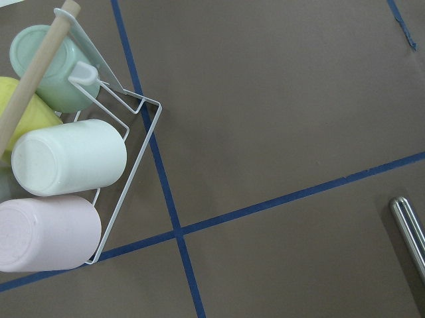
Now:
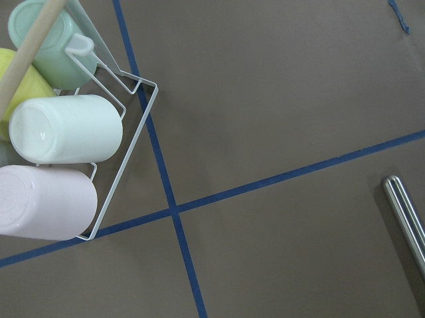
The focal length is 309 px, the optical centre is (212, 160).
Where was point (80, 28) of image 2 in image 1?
[84, 53]
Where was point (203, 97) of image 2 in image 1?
[207, 116]
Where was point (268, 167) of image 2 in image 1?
[274, 187]
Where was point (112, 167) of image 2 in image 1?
[115, 188]
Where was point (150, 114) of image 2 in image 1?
[153, 134]
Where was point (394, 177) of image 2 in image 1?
[402, 199]
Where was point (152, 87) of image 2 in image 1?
[155, 105]
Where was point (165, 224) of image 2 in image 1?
[169, 246]
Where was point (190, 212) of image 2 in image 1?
[194, 234]
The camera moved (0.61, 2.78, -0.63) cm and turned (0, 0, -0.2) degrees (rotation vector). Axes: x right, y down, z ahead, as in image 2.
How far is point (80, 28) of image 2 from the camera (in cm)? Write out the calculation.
Same point in image 1: (84, 53)
Lens distortion: small
With the camera's turn undone = (84, 53) rotated by (0, 0, 0.2) degrees = (84, 53)
Shift in y = 53 - 28 = 25 px
Pixels from centre = 53 - 160 = -107 px
Depth = (focal length · move down - pixels from centre · move ahead) / shift = (309 · 2.78 - (-107) · (-0.63)) / 25 = (859.02 - 67.41) / 25 = 791.61 / 25 = 31.7 cm
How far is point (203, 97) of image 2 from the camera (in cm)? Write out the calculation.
Same point in image 1: (207, 116)
Lens distortion: small
With the camera's turn undone = (207, 116) rotated by (0, 0, 0.2) degrees = (207, 116)
Shift in y = 116 - 97 = 19 px
Pixels from centre = 116 - 160 = -44 px
Depth = (focal length · move down - pixels from centre · move ahead) / shift = (309 · 2.78 - (-44) · (-0.63)) / 19 = (859.02 - 27.72) / 19 = 831.3 / 19 = 43.8 cm
